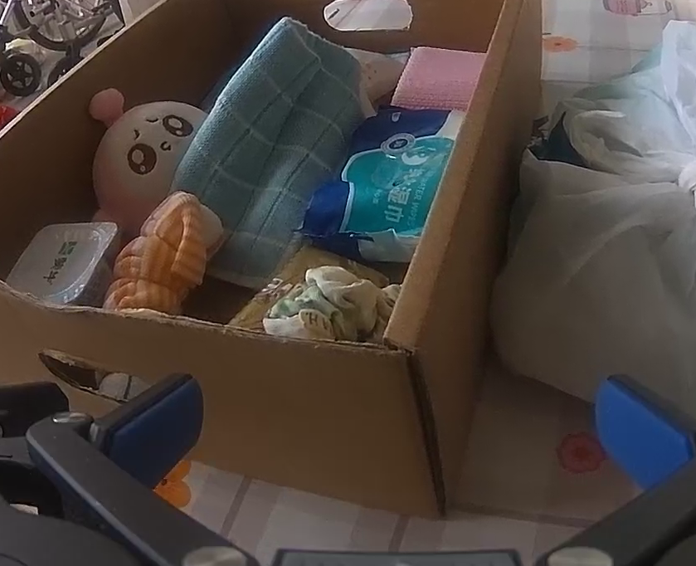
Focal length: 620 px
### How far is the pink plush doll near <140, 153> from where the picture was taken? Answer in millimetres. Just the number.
378

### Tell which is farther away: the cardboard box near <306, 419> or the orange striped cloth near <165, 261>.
orange striped cloth

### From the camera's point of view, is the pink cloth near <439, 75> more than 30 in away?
No.

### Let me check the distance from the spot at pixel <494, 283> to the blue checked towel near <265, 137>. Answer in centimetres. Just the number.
17.5

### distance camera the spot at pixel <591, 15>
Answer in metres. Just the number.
0.587

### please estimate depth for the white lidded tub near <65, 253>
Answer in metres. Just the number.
0.327

